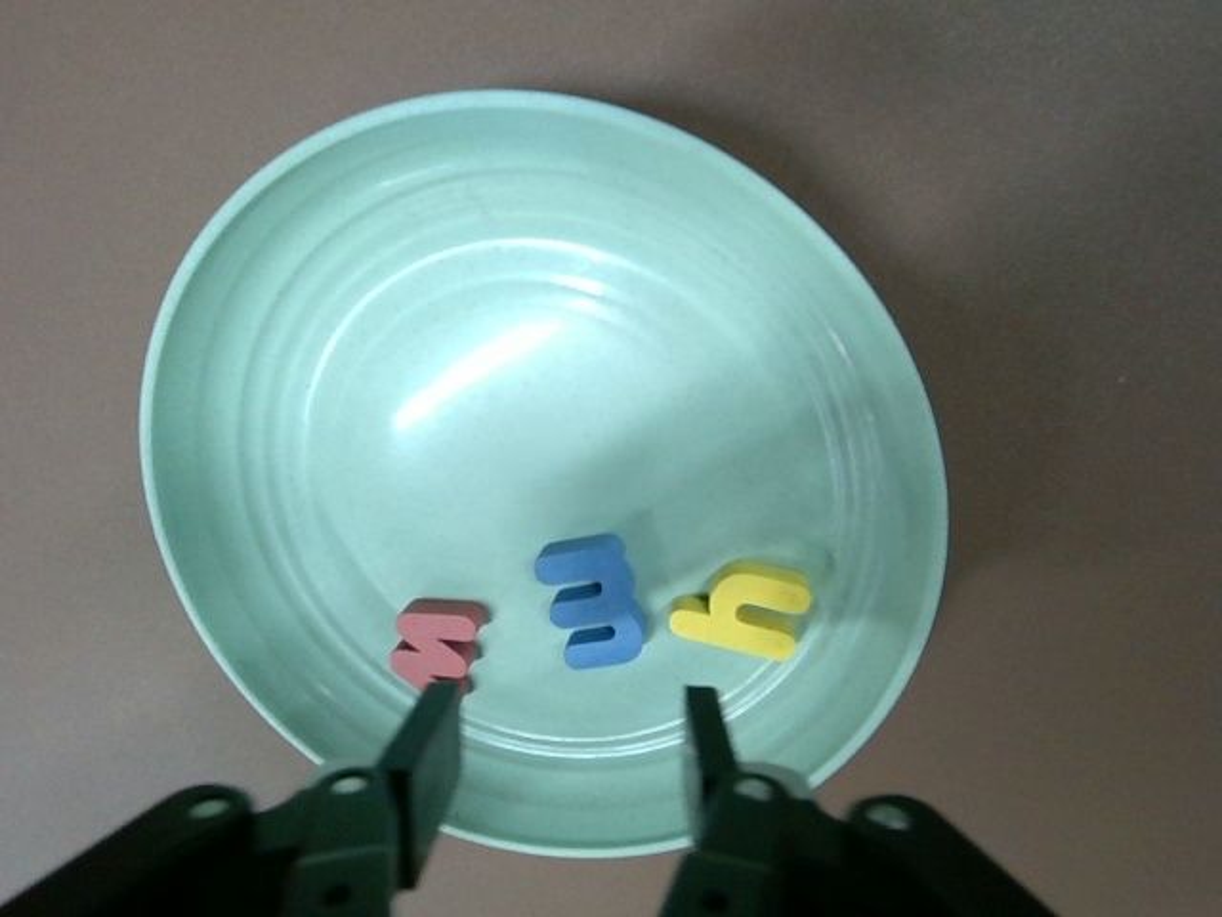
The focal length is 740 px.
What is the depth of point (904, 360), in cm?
15.0
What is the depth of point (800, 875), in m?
0.10
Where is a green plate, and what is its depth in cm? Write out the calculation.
Pixel: (489, 325)
Edges: (178, 274), (913, 666)
Span in pixels = √((913 - 178)² + (666 - 274)²) = 833 px
Real span ≈ 19.2 cm
Distance from the camera = focal length · real span / span in pixels = 740 · 19.2 / 833 = 17.1 cm
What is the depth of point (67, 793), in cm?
28.6
